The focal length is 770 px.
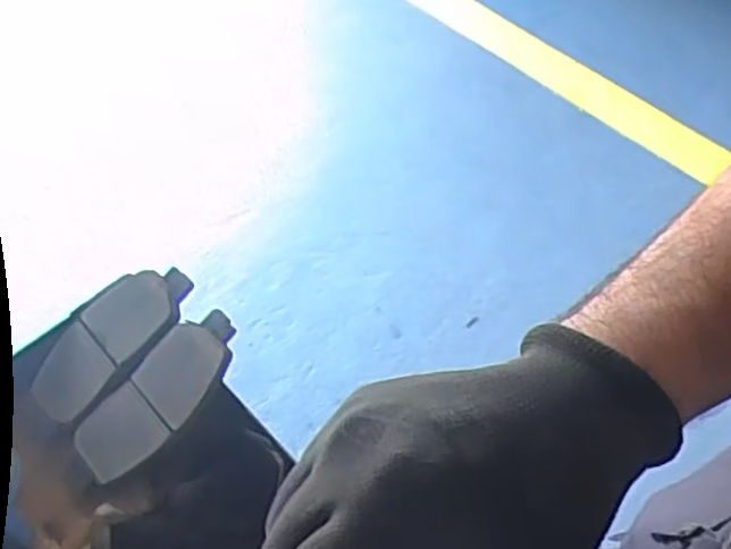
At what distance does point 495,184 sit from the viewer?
1689 millimetres

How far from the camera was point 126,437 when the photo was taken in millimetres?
506

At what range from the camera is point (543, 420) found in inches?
9.38

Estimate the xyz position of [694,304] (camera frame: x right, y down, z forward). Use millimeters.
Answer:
(114, 10, 267)

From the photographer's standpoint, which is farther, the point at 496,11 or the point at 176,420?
the point at 496,11

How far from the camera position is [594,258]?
1.809 metres

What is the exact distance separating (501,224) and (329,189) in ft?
1.277

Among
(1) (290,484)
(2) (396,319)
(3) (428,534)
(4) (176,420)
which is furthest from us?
(2) (396,319)

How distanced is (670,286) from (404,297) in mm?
1276

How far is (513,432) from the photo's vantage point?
23.3 cm

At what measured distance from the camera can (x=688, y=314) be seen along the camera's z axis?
0.265m

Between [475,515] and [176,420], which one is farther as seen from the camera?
[176,420]

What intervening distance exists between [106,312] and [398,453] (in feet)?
1.224

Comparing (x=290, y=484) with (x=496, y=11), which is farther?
(x=496, y=11)

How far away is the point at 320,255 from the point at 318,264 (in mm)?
25

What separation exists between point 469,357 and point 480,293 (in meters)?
0.146

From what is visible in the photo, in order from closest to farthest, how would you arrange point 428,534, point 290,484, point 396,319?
point 428,534 → point 290,484 → point 396,319

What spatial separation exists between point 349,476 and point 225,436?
0.928 ft

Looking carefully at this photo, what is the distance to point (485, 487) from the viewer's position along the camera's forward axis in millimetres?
225

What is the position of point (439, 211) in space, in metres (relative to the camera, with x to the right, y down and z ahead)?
(0.164, -0.139, 1.694)

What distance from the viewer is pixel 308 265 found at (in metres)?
1.552

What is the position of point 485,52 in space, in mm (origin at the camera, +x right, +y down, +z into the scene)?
(280, -518, 1791)

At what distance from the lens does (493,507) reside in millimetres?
226
